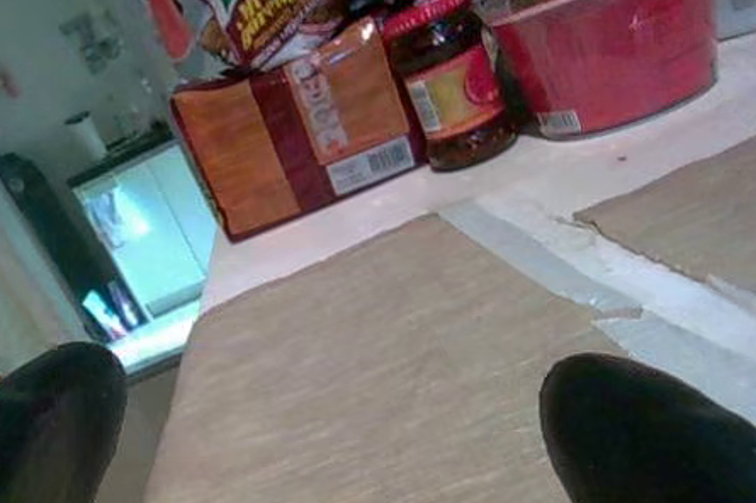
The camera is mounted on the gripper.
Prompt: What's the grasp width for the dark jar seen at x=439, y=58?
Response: 5.6 cm

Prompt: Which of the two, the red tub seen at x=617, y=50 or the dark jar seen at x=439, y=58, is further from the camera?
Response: The dark jar

